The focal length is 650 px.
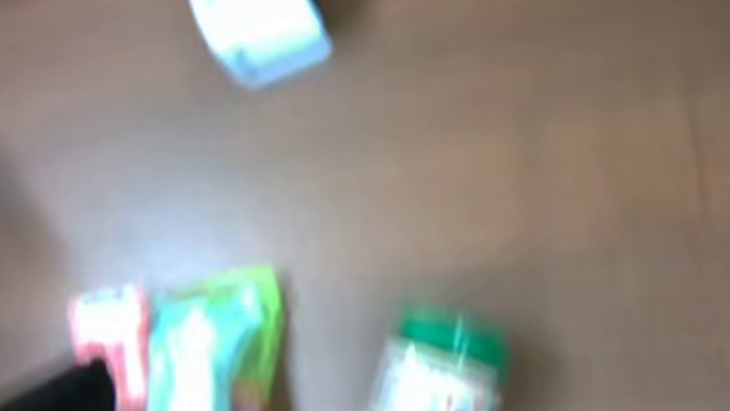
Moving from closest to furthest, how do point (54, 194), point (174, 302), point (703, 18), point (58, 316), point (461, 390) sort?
point (461, 390)
point (703, 18)
point (174, 302)
point (58, 316)
point (54, 194)

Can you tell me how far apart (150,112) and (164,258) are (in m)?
0.141

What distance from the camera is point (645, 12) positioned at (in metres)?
0.437

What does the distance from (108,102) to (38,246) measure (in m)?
0.139

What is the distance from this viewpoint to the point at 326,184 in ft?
1.618

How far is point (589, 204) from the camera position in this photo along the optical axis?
411 mm

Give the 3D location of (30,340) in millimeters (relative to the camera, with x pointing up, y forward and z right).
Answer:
(-107, 554, -266)

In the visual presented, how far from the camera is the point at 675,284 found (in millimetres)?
376

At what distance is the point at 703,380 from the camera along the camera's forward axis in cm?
35.6

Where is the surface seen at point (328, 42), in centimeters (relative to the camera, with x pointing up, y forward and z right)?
(13.6, 53.6, -3.0)

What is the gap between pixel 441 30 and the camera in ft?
1.636

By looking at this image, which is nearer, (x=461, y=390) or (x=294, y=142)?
(x=461, y=390)

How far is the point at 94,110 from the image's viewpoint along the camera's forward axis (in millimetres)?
617

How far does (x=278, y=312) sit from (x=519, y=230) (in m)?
0.178

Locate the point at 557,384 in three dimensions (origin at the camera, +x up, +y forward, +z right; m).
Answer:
(-0.106, 0.386, 0.116)

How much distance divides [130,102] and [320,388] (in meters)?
0.324

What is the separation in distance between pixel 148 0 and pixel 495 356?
49.3 cm

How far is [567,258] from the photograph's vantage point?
40.6 centimetres

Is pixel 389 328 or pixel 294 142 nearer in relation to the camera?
pixel 389 328

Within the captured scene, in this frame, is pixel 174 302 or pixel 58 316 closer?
pixel 174 302

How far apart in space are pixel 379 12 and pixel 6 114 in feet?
1.293

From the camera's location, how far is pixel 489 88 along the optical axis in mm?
466

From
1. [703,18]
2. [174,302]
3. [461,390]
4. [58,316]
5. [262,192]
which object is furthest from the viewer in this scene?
[58,316]
